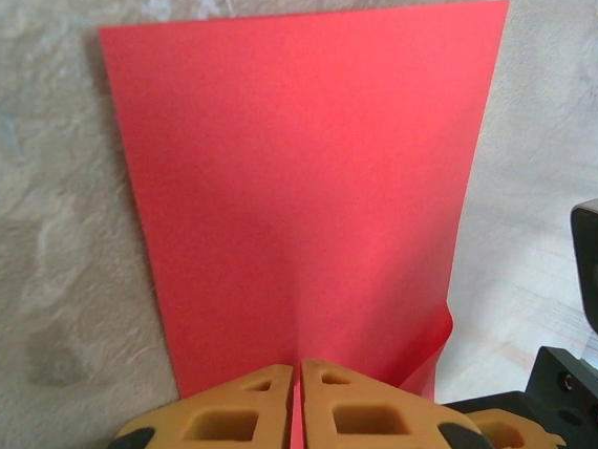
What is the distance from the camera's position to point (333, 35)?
0.069 m

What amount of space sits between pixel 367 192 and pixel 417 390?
99 millimetres

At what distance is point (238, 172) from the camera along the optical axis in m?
0.065

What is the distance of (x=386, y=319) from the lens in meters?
0.118

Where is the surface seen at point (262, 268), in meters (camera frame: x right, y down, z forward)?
(-0.007, 0.008, 0.075)

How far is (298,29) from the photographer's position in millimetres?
64

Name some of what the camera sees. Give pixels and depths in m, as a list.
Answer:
- sheet (293, 178): 0.073 m

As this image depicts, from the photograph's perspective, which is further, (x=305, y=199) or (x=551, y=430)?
(x=551, y=430)

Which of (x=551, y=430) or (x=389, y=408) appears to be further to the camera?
(x=551, y=430)

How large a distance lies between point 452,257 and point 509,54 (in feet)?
0.209

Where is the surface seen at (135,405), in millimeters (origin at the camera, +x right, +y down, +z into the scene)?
(-27, 30, 66)

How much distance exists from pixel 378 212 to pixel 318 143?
1.14 inches

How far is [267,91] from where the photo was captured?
63 mm

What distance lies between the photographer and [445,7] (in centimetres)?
8.9

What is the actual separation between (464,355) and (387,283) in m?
0.099

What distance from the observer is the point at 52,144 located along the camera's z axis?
0.151 feet

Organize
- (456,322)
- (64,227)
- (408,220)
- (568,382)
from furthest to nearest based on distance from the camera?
(456,322), (568,382), (408,220), (64,227)

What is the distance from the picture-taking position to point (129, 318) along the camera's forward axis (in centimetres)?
6.0
